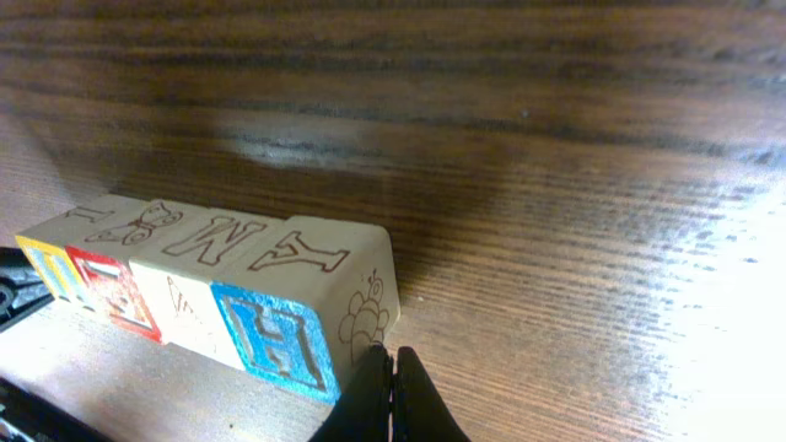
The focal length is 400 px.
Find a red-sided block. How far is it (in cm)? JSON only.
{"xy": [105, 271], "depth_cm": 11.0}
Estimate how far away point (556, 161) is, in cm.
7.2
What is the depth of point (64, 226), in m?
0.13
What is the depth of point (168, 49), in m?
0.10
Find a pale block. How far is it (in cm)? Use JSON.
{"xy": [307, 294], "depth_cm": 7.8}
